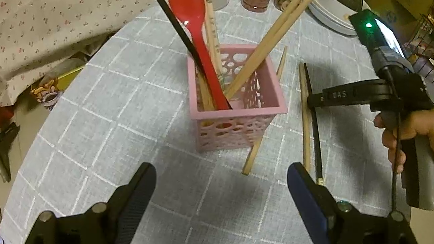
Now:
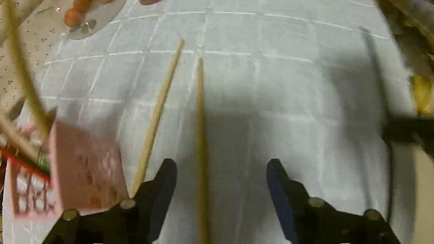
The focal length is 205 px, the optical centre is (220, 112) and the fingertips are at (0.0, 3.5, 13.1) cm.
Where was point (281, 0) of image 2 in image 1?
[341, 43]
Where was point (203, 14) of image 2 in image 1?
[296, 35]
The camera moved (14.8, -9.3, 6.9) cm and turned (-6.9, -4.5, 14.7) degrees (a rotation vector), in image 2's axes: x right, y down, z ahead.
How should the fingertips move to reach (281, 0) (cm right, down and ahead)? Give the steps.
Match in image 1: (341, 43)
Lens distortion: too large to triangulate
Depth ≈ 25.6 cm
Right of the camera ≈ 8.9 cm
Down from the camera ≈ -16.4 cm
From the fingertips = (right, down, depth) - fingertips = (8.9, -16.4, 25.6) - (0.0, 3.5, 13.1) = (8.9, -19.9, 12.5) cm
If I closed now, would that point be between the fingertips? no
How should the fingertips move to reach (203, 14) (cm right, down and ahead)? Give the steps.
Match in image 1: (296, 35)
Lens distortion: too large to triangulate
Depth ≈ 25.5 cm
Right of the camera ≈ -2.4 cm
Down from the camera ≈ -13.3 cm
From the fingertips = (right, down, depth) - fingertips = (-2.4, -13.3, 25.5) - (0.0, 3.5, 13.1) = (-2.4, -16.8, 12.4) cm
If I closed now, would that point be between the fingertips? no
